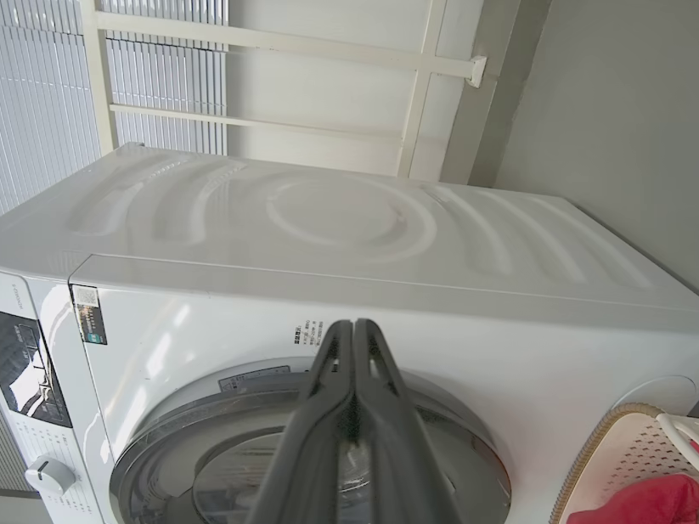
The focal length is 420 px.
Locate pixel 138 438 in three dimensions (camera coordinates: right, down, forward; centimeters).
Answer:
(-21.4, 17.9, 41.2)

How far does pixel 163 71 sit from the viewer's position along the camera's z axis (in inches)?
44.22

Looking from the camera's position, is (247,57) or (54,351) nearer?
(54,351)

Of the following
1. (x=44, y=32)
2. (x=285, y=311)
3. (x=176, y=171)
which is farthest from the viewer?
(x=44, y=32)

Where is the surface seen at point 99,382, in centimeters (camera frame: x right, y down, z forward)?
(-25.9, 12.6, 42.2)

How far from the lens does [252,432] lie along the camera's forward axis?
17.26 inches

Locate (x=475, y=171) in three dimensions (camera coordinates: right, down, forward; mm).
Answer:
(337, -243, 1135)

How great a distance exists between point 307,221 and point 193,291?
0.20 metres

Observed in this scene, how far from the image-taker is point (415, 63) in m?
1.07

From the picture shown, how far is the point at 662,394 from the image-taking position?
0.45 meters

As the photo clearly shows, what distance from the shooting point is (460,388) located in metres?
0.44

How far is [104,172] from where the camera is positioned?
0.59m

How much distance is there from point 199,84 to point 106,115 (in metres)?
0.26

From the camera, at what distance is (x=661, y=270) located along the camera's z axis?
0.54 m

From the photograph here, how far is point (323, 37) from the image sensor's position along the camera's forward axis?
1.11 m

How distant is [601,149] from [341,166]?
712mm

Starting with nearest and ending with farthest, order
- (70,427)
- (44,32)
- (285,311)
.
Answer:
(285,311) → (70,427) → (44,32)

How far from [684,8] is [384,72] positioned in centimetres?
70.7

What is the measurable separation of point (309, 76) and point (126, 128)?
0.55 m

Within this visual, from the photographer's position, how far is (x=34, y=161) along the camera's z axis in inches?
48.19

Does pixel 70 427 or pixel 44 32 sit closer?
pixel 70 427

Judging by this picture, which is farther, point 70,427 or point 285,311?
point 70,427

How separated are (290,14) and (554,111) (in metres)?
0.70
